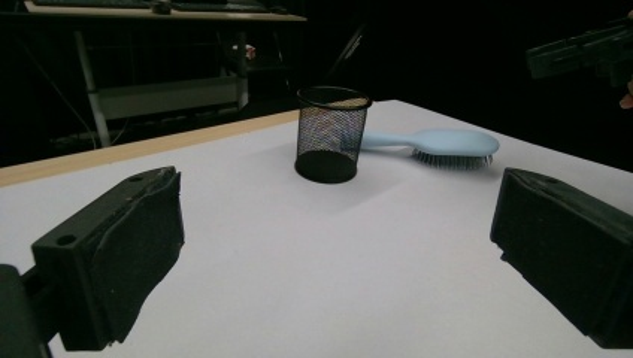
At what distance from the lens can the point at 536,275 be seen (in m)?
0.081

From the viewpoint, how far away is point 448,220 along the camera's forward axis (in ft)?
1.169

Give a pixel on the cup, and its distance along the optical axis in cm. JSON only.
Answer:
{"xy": [333, 134], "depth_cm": 37.1}

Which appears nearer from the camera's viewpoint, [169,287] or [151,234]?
[151,234]

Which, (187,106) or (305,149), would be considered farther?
(187,106)

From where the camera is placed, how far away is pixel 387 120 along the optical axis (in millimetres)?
630

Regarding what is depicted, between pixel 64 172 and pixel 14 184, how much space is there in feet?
0.159

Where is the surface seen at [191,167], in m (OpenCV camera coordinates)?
(-0.157, -0.014, 0.410)

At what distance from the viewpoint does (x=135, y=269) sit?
7.0 cm

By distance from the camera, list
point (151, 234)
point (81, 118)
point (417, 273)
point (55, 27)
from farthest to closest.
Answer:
1. point (81, 118)
2. point (55, 27)
3. point (417, 273)
4. point (151, 234)

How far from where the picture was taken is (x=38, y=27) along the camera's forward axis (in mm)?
825

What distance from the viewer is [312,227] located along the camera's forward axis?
0.328m

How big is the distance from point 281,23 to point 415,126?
2.903 ft

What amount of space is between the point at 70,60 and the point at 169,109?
52.3 centimetres

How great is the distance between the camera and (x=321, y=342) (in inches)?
8.68

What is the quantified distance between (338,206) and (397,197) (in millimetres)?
78

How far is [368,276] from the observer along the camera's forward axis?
275 millimetres

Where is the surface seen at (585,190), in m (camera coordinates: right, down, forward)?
(0.373, 0.016, 0.444)
